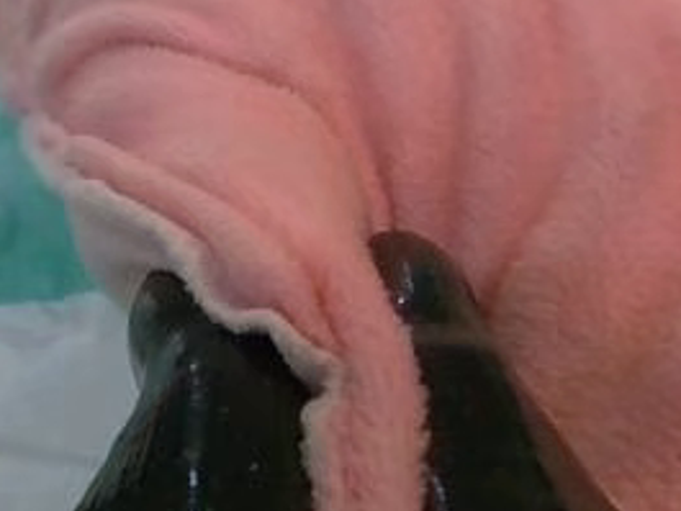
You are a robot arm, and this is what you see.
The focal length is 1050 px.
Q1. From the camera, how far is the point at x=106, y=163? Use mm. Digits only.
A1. 89

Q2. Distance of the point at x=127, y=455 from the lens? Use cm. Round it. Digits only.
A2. 6

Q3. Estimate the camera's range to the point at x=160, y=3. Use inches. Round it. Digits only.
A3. 4

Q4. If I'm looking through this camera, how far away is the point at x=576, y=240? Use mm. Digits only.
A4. 103

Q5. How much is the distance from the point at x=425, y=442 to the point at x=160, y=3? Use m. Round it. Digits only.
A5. 0.06

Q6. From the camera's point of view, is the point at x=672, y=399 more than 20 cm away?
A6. No

